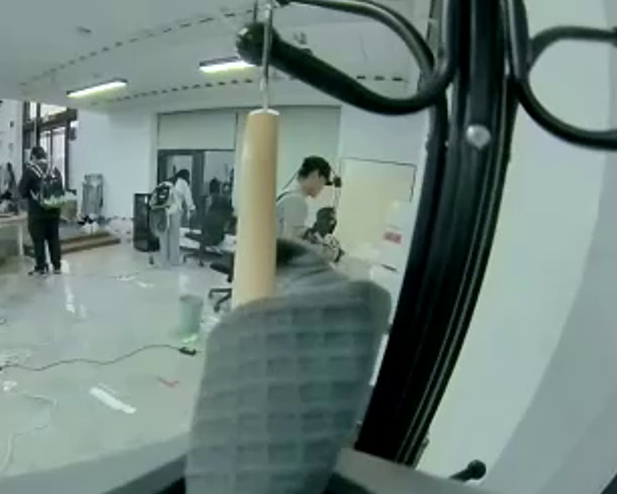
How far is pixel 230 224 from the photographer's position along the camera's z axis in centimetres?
492.4

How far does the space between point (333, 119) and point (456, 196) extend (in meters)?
4.503

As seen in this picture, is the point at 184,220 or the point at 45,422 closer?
the point at 45,422

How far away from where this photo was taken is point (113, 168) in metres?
4.757

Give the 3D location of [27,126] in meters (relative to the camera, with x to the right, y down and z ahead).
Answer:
(-5.066, -2.440, 4.043)

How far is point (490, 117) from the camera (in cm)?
16.8

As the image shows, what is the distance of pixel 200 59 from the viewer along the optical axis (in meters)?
3.381

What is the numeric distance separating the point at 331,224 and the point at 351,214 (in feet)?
1.865

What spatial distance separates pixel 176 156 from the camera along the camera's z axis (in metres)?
4.798

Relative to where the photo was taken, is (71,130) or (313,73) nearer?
(313,73)

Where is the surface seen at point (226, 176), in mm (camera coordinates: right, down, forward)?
(-1297, -1168, 4794)

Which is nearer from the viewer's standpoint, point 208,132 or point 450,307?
point 450,307

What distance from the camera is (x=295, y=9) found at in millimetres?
2426

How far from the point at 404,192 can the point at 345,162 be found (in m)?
0.870

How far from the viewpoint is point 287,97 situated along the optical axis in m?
4.337

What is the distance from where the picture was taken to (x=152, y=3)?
2144 millimetres

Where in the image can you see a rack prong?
(357, 85)

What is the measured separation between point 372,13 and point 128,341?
2589 mm
